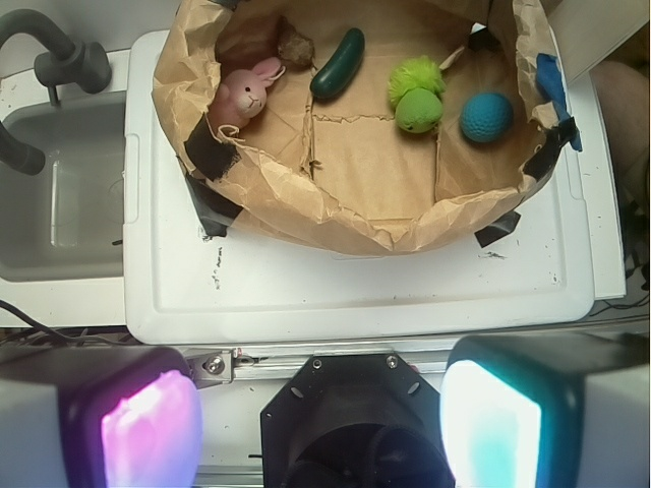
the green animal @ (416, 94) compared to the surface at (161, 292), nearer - The green animal @ (416, 94).
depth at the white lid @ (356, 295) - 0.295 m.
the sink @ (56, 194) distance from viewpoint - 0.369 m.
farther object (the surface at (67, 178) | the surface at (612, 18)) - The surface at (67, 178).
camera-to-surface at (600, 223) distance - 0.292 m.
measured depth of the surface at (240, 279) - 0.301 m.
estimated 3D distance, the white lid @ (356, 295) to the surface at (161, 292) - 0.177 m.
